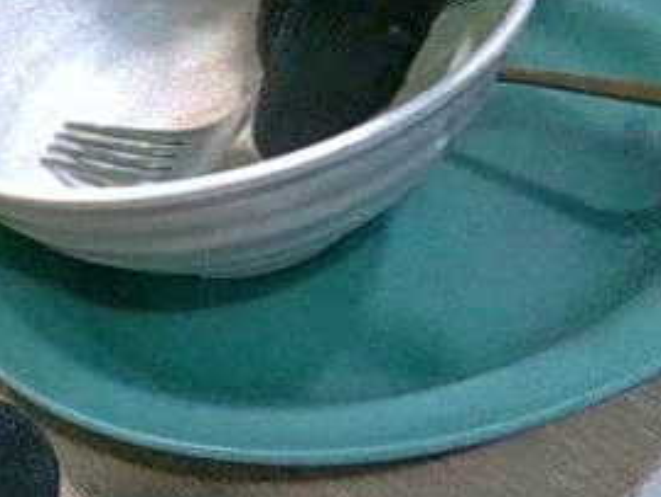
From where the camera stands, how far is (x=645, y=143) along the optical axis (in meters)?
0.261

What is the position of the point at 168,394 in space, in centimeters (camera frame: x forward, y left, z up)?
(20.6, 3.4, -3.0)

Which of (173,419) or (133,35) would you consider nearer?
(173,419)

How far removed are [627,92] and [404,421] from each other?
10.7 centimetres

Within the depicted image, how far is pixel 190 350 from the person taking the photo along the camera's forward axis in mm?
232

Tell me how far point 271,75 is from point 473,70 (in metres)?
0.054

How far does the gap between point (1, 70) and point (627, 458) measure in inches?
7.39

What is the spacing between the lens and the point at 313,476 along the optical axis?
21.1 centimetres

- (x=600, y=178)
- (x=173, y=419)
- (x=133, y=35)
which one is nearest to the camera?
(x=173, y=419)

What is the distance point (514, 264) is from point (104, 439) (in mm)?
104

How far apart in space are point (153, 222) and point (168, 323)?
0.060 m

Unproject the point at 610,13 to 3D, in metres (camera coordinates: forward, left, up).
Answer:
(0.288, -0.076, 0.064)

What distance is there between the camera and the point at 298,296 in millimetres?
242

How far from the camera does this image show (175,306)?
0.245 meters

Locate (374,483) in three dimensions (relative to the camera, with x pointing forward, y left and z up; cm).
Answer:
(20.8, -0.9, -5.0)

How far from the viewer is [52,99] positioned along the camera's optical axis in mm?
282

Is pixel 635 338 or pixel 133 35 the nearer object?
pixel 635 338

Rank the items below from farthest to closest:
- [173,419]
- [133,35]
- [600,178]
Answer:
[133,35] → [600,178] → [173,419]

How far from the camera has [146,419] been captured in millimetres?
192

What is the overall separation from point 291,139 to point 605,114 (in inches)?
3.62

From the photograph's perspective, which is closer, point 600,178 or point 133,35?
point 600,178

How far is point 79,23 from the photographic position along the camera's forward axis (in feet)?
0.966

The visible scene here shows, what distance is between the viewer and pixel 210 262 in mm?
205
